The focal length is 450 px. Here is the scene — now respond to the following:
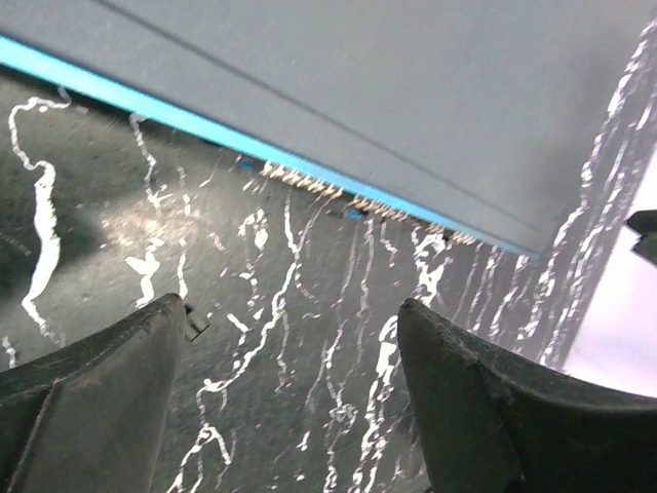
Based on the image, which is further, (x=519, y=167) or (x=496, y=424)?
(x=519, y=167)

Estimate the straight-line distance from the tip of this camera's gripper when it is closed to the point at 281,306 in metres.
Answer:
0.09

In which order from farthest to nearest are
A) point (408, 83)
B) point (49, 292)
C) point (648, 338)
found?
point (648, 338), point (408, 83), point (49, 292)

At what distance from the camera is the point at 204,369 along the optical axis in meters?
0.22

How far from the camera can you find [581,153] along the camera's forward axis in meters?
0.34

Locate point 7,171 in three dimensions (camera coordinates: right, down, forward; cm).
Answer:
(-10.0, -2.4, 13.0)

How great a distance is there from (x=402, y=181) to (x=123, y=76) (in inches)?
4.93

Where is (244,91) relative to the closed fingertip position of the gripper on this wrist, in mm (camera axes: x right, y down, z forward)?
(-11, -65, -18)

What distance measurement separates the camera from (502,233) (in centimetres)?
29.1

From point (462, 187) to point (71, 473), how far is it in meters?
0.21

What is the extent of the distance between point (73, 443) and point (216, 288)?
0.13 m

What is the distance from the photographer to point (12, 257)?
0.14 meters

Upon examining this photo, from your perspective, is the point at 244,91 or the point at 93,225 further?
the point at 93,225

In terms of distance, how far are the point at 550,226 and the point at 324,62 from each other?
26.4 centimetres

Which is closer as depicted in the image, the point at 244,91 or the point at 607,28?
the point at 244,91

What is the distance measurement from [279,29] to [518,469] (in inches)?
4.90

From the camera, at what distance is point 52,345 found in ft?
0.52

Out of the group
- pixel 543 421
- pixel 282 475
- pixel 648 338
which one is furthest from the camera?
pixel 648 338

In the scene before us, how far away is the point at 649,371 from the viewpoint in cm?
70.2

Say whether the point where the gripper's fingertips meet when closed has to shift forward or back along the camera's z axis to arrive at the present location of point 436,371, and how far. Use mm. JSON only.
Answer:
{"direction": "back", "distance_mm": 39}

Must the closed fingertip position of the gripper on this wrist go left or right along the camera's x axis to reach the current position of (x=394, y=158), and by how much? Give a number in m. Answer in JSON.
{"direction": "right", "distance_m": 0.041}

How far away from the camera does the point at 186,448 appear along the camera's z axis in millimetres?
226

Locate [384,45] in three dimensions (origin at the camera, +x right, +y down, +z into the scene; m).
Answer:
(0.020, -0.073, 0.163)

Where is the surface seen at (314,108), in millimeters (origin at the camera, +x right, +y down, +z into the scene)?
(-5, -47, 151)

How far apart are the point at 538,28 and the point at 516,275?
0.916 feet

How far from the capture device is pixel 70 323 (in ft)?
0.53

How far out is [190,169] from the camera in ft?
0.57
